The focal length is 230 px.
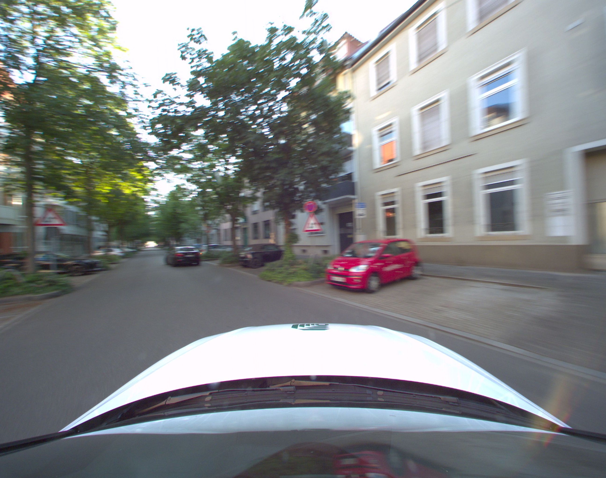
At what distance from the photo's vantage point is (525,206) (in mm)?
7883

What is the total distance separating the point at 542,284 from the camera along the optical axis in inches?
237

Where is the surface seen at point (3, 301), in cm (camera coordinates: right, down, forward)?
(-923, 192, 690)

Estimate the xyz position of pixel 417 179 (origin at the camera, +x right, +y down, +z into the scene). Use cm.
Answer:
(533, -279, 1100)

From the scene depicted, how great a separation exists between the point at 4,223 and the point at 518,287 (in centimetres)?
2824

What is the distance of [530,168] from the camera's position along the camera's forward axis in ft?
25.3

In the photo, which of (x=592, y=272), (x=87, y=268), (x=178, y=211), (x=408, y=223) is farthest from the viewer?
(x=178, y=211)

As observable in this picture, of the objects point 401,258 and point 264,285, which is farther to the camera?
point 264,285

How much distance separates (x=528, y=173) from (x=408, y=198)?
14.5ft

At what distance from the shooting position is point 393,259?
7.02 m

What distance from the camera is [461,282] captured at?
6971 millimetres

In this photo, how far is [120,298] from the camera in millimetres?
6929

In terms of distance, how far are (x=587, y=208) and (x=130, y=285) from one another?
16495 mm

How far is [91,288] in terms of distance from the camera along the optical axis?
8.99 m

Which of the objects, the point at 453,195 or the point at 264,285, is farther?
the point at 453,195

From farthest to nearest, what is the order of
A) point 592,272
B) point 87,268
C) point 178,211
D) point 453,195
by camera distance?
1. point 178,211
2. point 87,268
3. point 453,195
4. point 592,272

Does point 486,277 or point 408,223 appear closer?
point 486,277

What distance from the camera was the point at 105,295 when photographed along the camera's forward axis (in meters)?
7.50

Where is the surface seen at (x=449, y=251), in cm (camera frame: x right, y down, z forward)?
(619, 62, 989)

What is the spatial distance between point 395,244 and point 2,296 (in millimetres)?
12566

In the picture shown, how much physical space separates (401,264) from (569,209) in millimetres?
5417

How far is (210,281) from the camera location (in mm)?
9518

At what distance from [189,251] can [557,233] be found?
19.0 m
